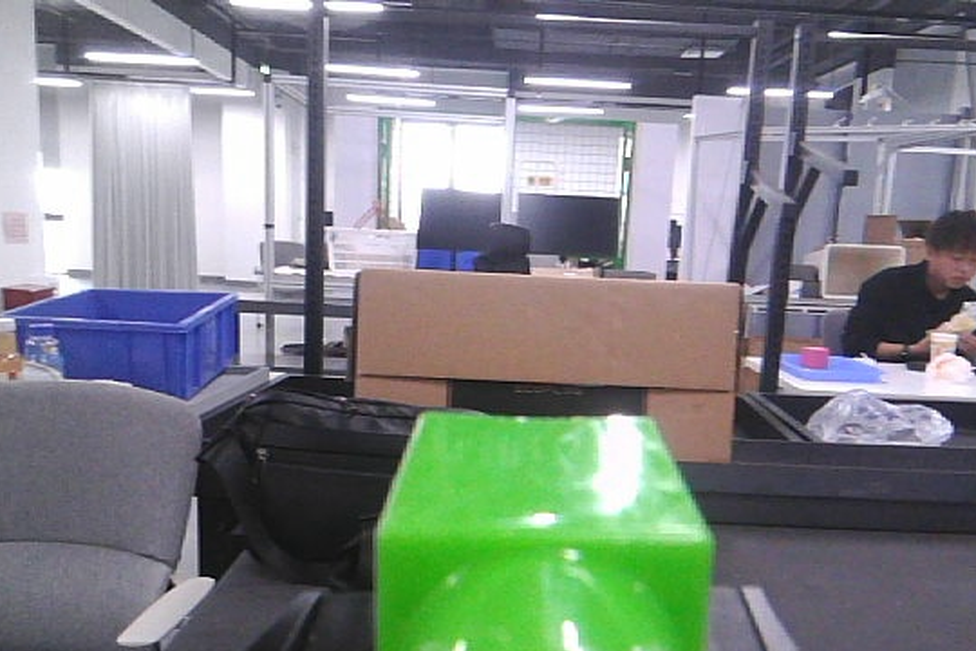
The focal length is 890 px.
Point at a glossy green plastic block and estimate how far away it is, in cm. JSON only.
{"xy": [544, 586], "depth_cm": 8.0}
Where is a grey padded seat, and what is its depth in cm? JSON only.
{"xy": [75, 471], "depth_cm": 124.1}
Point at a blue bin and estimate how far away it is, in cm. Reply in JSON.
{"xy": [167, 342], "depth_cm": 148.6}
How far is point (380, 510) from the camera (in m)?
0.884
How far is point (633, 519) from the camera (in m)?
0.086
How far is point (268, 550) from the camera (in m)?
0.874
